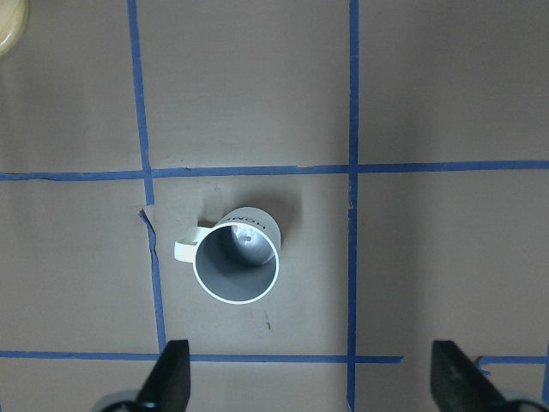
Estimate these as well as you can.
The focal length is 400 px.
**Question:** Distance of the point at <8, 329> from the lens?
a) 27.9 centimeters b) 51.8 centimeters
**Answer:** b

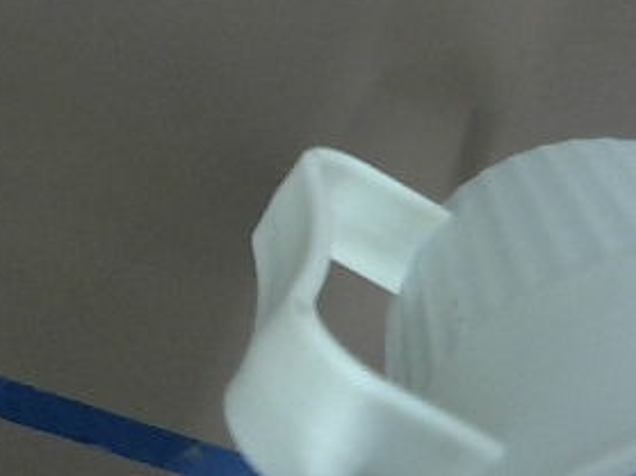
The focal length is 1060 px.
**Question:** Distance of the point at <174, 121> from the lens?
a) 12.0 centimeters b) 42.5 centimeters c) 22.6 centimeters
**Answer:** c

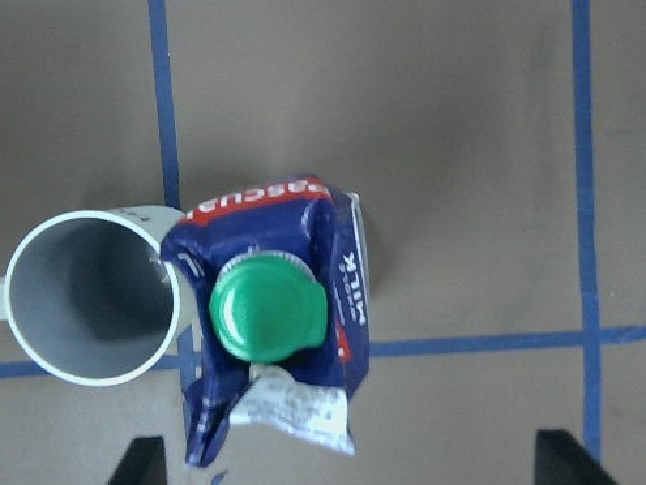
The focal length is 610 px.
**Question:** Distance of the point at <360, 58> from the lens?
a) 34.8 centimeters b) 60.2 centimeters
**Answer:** a

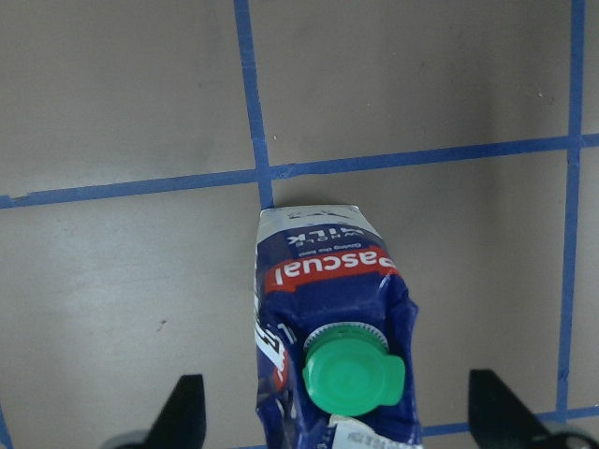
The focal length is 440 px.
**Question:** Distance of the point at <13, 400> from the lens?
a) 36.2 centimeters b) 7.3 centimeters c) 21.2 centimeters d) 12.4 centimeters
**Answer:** a

